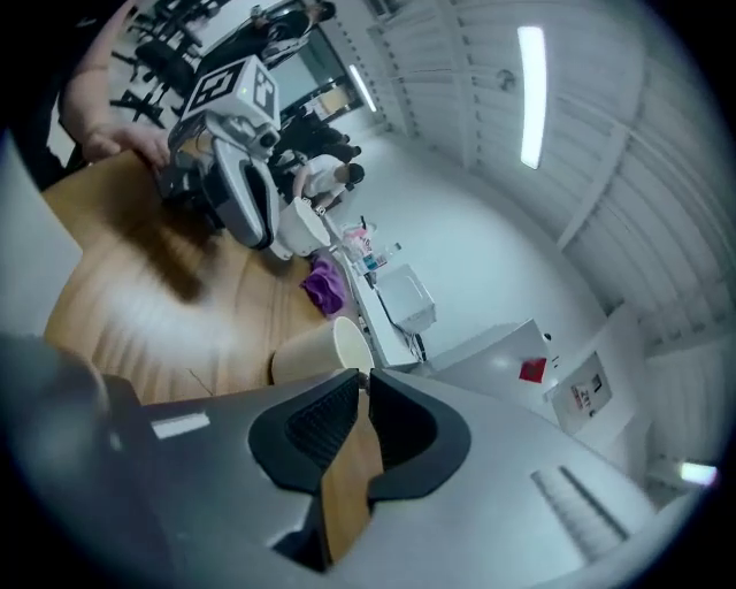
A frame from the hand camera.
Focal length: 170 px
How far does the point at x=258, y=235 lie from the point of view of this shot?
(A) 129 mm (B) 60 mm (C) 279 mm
A
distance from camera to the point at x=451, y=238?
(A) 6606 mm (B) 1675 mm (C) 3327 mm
B
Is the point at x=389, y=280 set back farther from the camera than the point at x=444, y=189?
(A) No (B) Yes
A
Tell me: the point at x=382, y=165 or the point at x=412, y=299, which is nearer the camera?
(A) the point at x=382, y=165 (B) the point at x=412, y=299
B
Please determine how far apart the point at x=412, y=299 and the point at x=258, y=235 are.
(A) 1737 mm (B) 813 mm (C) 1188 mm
B
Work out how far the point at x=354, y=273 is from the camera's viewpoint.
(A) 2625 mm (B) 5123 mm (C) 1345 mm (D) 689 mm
D
